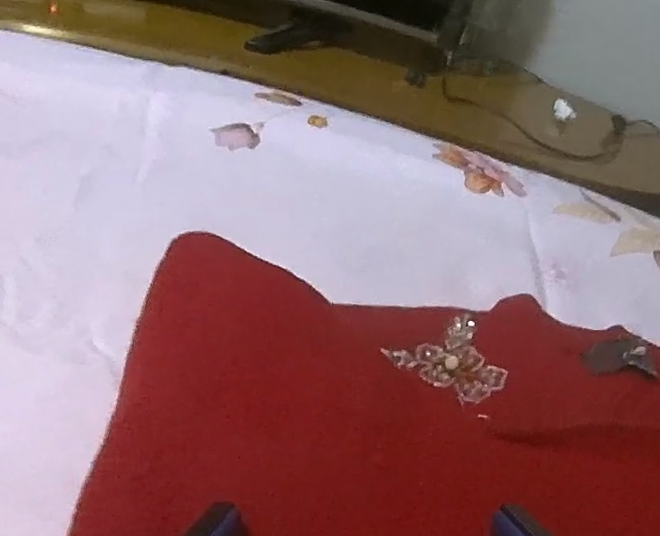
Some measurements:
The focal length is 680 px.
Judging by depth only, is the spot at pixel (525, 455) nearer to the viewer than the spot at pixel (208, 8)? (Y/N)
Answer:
Y.
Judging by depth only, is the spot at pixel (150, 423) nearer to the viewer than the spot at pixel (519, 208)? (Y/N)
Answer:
Y.
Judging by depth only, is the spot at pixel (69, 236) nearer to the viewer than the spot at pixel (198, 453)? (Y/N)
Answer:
N.
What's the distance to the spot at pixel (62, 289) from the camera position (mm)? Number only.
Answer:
265
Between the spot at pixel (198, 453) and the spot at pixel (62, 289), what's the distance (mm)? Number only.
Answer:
126
